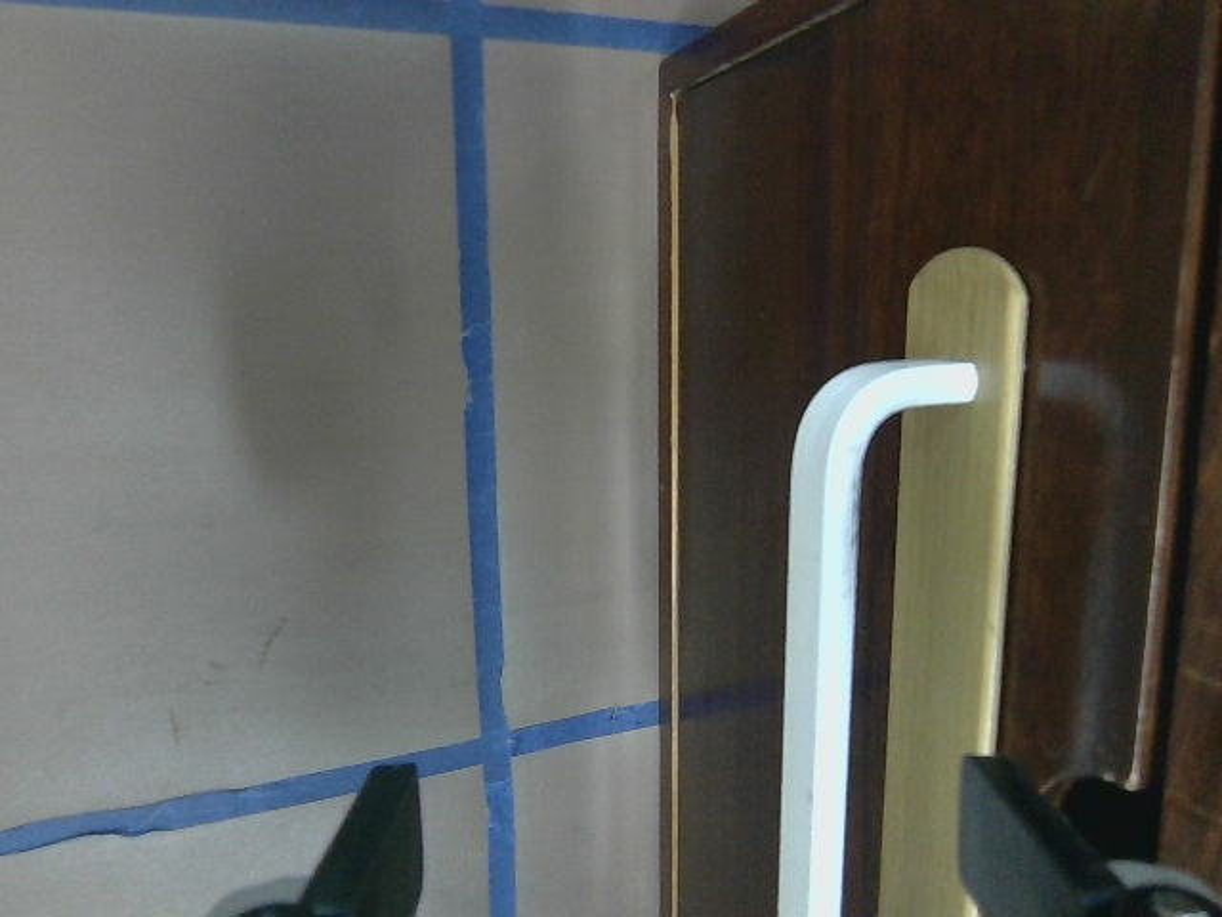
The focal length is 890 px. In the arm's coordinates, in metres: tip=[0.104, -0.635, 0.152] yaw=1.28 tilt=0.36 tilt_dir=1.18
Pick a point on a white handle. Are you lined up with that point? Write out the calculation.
White handle: pixel (863, 396)
Spot straight below the gripper: (494, 570)
Error right in the image ≈ 0.033 m
Error up in the image ≈ 0.068 m
Image right, in the arm's axes = (cos(yaw), sin(yaw)) = (cos(1.28), sin(1.28)) = (0.287, 0.958)
Image up, in the arm's axes = (-sin(yaw), cos(yaw)) = (-0.958, 0.287)
Move = error right × image right + error up × image up = 0.033 × (0.287, 0.958) + 0.068 × (-0.958, 0.287) = (-0.056, 0.051) m
Target = tip + move = (0.104, -0.635) + (-0.056, 0.051) = (0.048, -0.584) m
Distance to move = √((-0.056)² + 0.051²) = 0.076 m
Lined up (within 0.02 m)? 0.076 ≥ 0.02, so no
